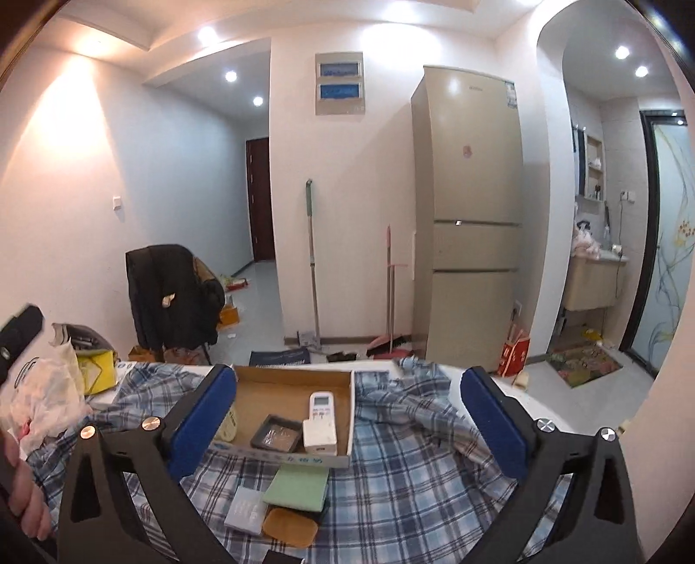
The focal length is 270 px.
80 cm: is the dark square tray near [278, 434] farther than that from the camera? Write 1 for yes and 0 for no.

0

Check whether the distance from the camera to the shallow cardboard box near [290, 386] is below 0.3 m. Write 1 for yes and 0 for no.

0

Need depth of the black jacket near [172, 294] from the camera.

Depth: 131.8 cm.

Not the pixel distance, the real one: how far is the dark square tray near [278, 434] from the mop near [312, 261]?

That's roughly 143.1 cm.

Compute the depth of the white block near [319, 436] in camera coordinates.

The camera is 33.0 cm from the white block near [319, 436].

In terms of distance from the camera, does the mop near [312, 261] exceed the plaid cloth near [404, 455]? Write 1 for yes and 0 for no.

1

